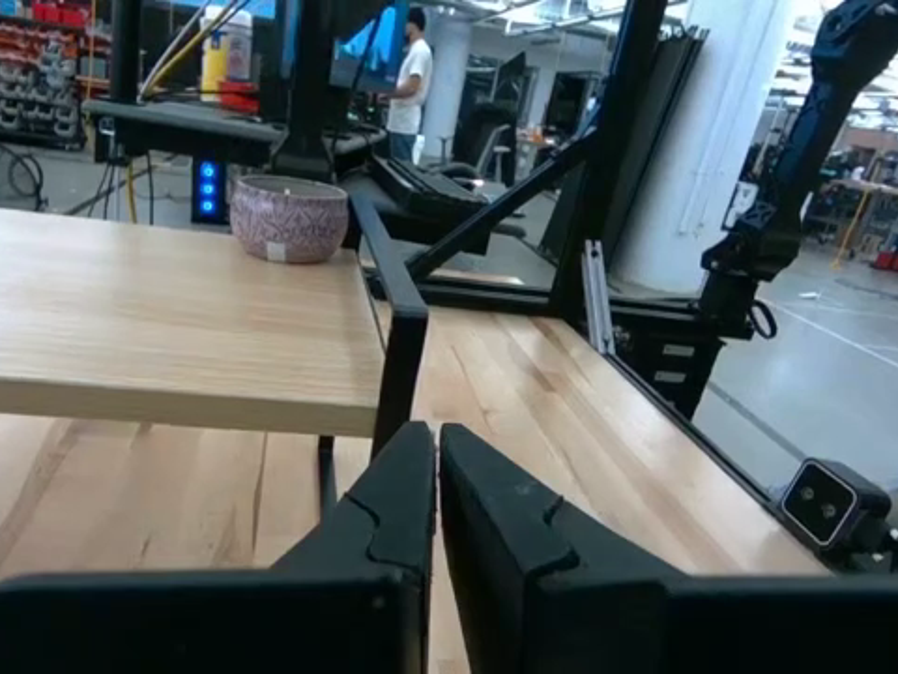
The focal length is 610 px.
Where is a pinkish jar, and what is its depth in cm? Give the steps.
Location: (290, 216)
Edge pixels: (231, 213), (346, 226)
Apparent size = √((346 - 231)² + (226 - 213)²) = 116 px
Physical size ≈ 6.0 cm
Distance = focal length × physical size / apparent size = 610 × 6.0 / 116 = 31.6 cm
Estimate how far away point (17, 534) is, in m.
0.310
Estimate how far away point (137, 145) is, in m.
1.036
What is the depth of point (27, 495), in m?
0.337
